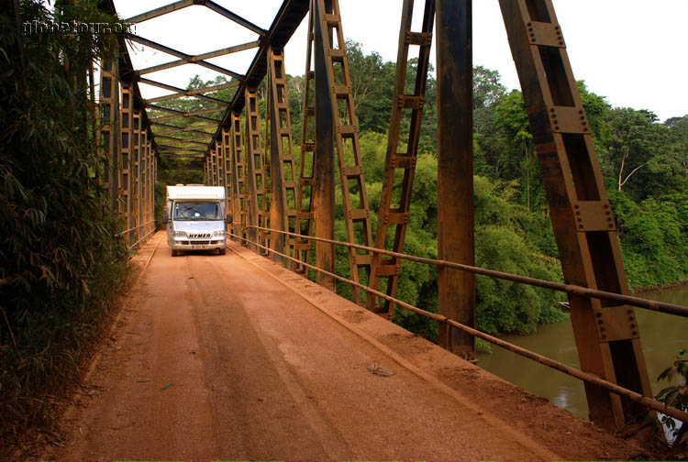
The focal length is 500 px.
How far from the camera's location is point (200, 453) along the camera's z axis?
9.77 ft

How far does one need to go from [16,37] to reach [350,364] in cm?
373

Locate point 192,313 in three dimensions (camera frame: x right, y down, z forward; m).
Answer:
(-2.26, 1.24, 7.38)

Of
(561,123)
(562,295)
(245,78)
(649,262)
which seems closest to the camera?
(561,123)

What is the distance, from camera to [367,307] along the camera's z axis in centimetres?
759

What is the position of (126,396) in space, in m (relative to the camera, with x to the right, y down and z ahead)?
(-1.75, 1.33, 3.98)

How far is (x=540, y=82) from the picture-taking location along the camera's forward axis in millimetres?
3621

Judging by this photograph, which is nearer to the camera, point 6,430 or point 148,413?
point 6,430

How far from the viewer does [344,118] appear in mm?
37250

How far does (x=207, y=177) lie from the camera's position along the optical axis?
48938 mm

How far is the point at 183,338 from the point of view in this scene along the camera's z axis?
587 cm

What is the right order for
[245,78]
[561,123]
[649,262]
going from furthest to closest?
[649,262]
[245,78]
[561,123]

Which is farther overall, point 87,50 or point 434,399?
point 87,50

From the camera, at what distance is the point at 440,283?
5.08 m

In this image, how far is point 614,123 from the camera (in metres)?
40.4

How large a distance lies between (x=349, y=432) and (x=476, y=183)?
67.1ft

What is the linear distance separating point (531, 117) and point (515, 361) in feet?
65.3

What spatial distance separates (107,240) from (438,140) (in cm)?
340

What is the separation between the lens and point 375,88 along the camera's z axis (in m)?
40.7

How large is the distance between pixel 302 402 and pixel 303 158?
8928mm

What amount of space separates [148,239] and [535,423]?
29.0 meters

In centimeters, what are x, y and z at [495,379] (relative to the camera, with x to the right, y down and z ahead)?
(129, 126, 420)

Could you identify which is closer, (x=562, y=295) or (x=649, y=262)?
(x=562, y=295)
